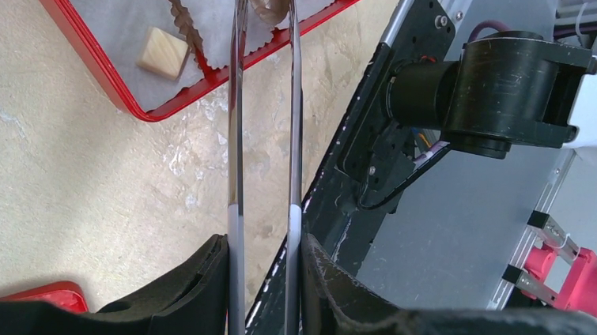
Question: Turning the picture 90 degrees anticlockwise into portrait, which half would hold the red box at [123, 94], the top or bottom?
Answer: Bottom.

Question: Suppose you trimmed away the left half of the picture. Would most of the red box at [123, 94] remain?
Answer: No.

